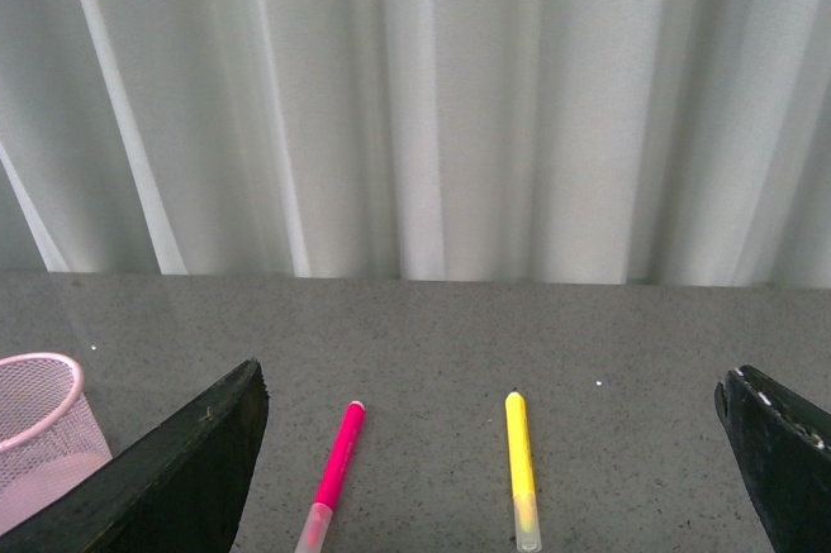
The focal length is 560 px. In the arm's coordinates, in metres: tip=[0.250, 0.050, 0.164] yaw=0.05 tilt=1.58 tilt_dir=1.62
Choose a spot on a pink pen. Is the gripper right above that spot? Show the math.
Pink pen: pixel (329, 486)
Going straight down, the gripper lands: below the picture
Offset right in the picture: about -0.104 m
Offset up in the picture: about 0.177 m
Picture right, in the arm's axes = (cos(yaw), sin(yaw)) = (cos(0.05), sin(0.05)) = (0.999, 0.050)
Picture up, in the arm's axes = (-sin(yaw), cos(yaw)) = (-0.050, 0.999)
Move = offset right * picture right + offset up * picture up = -0.104 * (0.999, 0.050) + 0.177 * (-0.050, 0.999) = (-0.113, 0.172) m
Goal = tip + move = (0.250, 0.050) + (-0.113, 0.172) = (0.137, 0.222) m
Length of the move = sqrt((-0.113)^2 + 0.172^2) = 0.206 m
Lined up (within 0.02 m)? 0.206 >= 0.02, so no
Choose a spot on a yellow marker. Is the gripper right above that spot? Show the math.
Yellow marker: pixel (523, 489)
Going straight down, the gripper lands: below the picture
Offset right in the picture: about 0.026 m
Offset up in the picture: about 0.174 m
Picture right, in the arm's axes = (cos(yaw), sin(yaw)) = (cos(0.05), sin(0.05)) = (0.999, 0.050)
Picture up, in the arm's axes = (-sin(yaw), cos(yaw)) = (-0.050, 0.999)
Move = offset right * picture right + offset up * picture up = 0.026 * (0.999, 0.050) + 0.174 * (-0.050, 0.999) = (0.017, 0.175) m
Goal = tip + move = (0.250, 0.050) + (0.017, 0.175) = (0.267, 0.225) m
Length of the move = sqrt(0.017^2 + 0.175^2) = 0.176 m
Lined up (within 0.02 m)? 0.176 >= 0.02, so no
